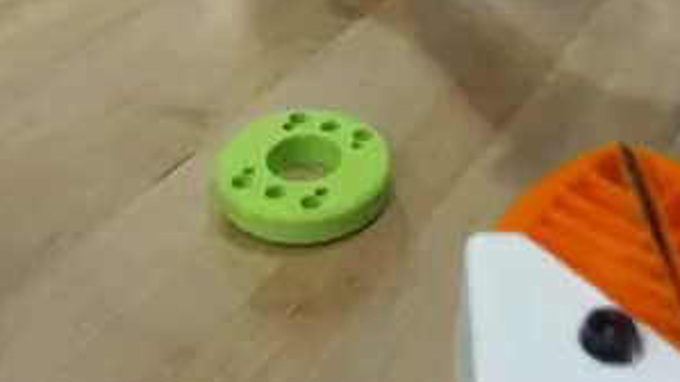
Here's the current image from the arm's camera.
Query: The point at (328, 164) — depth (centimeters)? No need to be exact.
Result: 44 cm
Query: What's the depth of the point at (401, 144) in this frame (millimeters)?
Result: 465 mm
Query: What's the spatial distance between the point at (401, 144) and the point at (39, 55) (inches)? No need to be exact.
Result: 10 in
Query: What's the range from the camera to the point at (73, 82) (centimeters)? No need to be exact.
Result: 52 cm
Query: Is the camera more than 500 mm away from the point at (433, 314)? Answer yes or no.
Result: no
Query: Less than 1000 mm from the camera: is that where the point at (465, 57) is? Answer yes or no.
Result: yes
